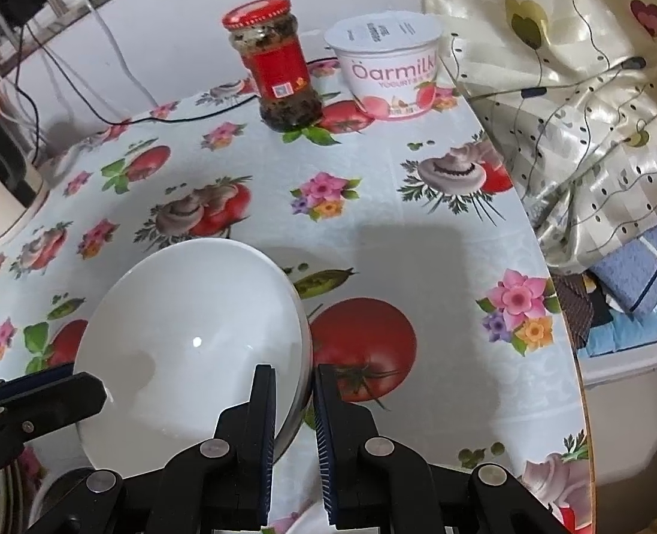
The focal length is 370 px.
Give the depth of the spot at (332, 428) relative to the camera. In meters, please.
Approximately 0.087 m.
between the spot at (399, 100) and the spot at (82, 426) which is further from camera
The spot at (399, 100).
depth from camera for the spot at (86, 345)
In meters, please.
Approximately 0.143 m.
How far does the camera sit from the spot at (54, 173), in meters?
Approximately 0.490 m.
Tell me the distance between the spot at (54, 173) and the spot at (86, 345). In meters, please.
Approximately 0.535 m.
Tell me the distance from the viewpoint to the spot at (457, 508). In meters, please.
Approximately 0.065 m.
